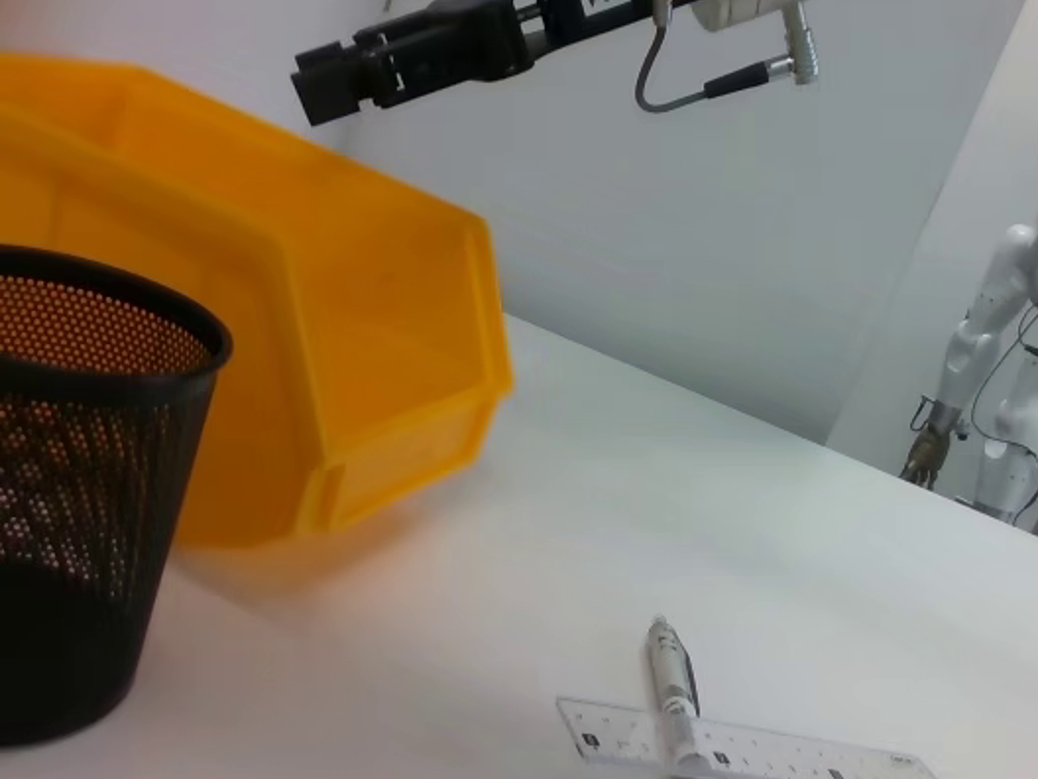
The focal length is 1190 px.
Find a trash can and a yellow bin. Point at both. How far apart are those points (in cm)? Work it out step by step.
Trash can: pixel (67, 642), depth ≈ 29.8 cm
Yellow bin: pixel (350, 286), depth ≈ 50.1 cm
Gap across the image ≈ 10.7 cm
Depth gap = 50.1 − 29.8 = 20.3 cm
Total distance = √(gap across the image² + depth gap²) = √(10.7² + 20.3²) = 22.9 cm
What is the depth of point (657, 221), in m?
0.82
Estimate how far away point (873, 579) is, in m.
0.61
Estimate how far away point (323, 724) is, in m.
0.35
